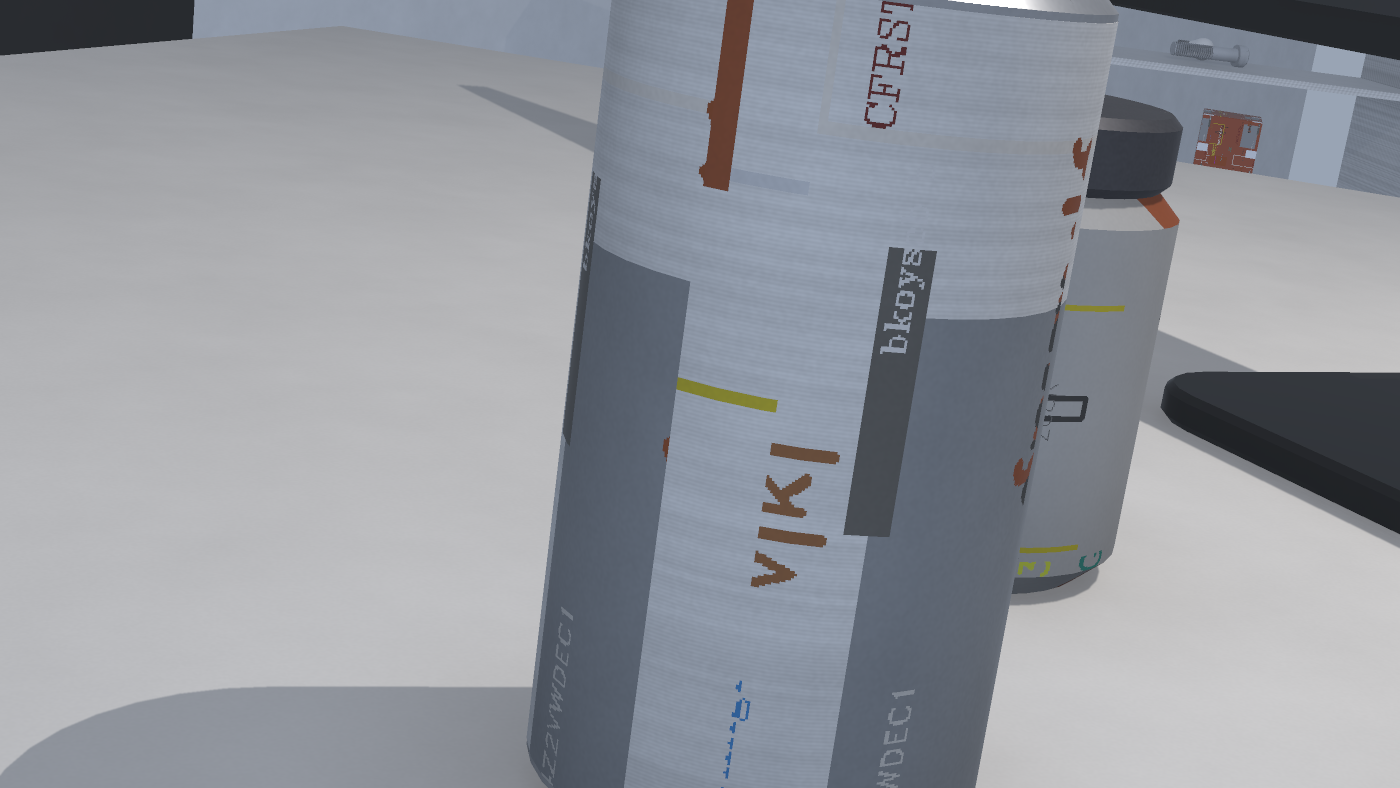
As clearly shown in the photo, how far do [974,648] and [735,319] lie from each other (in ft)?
0.191

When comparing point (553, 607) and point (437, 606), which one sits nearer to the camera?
point (553, 607)

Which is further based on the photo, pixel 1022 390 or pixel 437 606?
pixel 437 606

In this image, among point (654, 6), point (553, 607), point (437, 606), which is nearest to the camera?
point (654, 6)

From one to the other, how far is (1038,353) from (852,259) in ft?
0.108

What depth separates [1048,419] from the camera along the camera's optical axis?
1.163ft

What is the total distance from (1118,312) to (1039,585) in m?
0.057

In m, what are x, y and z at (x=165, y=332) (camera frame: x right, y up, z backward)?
(-0.135, 0.016, -0.474)

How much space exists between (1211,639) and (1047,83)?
0.170 m

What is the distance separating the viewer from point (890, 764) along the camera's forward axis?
0.806ft

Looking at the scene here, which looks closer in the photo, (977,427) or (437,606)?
(977,427)

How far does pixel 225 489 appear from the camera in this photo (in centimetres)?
37.0

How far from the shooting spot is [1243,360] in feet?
1.997

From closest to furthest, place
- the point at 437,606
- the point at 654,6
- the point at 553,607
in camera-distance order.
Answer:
the point at 654,6 < the point at 553,607 < the point at 437,606

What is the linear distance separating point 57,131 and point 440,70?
1.241ft

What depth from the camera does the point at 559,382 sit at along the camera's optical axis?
47.7cm

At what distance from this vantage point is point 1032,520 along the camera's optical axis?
360mm

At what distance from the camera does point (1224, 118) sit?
6.952 feet

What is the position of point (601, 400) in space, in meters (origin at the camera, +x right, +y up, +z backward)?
(-0.013, -0.001, -0.244)

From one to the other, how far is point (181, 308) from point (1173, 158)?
0.880ft

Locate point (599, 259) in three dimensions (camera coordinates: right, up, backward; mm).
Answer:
(-13, 17, -244)

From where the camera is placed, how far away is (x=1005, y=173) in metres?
0.226

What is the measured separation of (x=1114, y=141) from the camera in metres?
0.345
